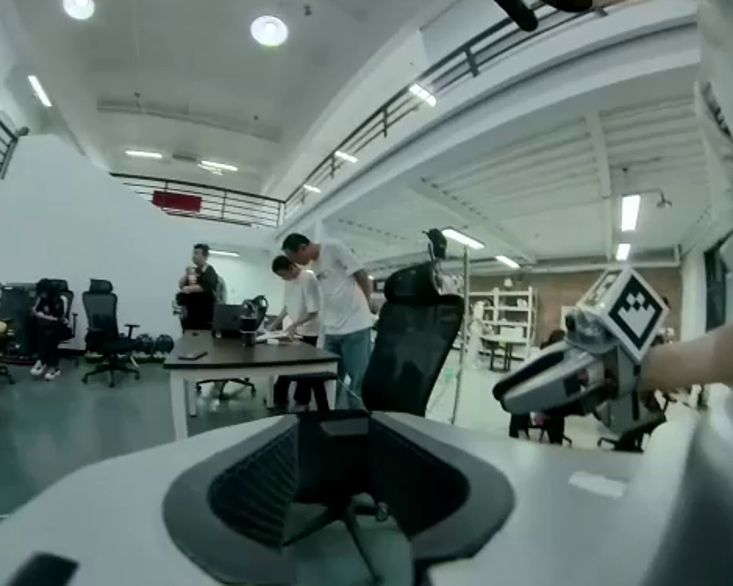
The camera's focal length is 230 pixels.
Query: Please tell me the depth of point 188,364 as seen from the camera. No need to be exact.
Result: About 2 feet
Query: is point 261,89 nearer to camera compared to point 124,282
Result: Nope
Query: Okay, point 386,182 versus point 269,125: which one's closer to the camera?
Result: Point 386,182
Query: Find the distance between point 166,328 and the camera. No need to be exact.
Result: About 9 feet
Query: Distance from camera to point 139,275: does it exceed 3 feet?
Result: Yep
